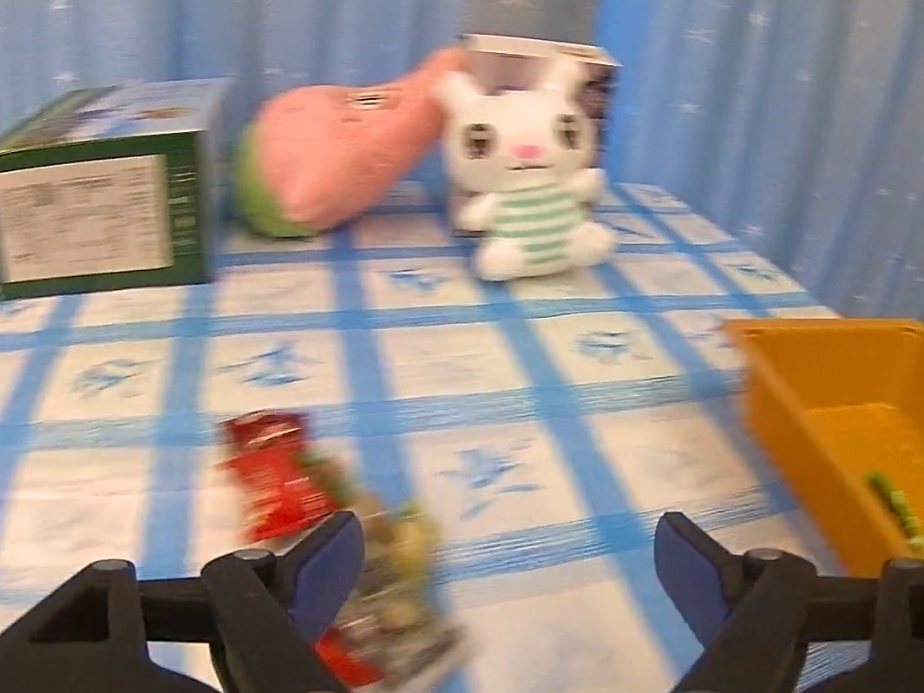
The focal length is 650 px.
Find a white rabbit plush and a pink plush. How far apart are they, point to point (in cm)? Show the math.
White rabbit plush: at (516, 148), depth: about 50.5 cm
Pink plush: at (328, 148), depth: about 52.5 cm
Difference across the image: about 16.3 cm
Depth difference = 52.5 - 50.5 = 2.0 cm
Total distance = sqrt(difference across the image^2 + depth difference^2) = sqrt(16.3^2 + 2.0^2) = 16.4 cm
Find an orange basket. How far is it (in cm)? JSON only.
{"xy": [843, 399], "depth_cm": 46.0}
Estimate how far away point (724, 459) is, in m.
0.401
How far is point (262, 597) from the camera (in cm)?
8.2
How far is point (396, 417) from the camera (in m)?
0.393
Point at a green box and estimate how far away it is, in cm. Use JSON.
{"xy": [96, 194], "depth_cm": 41.7}
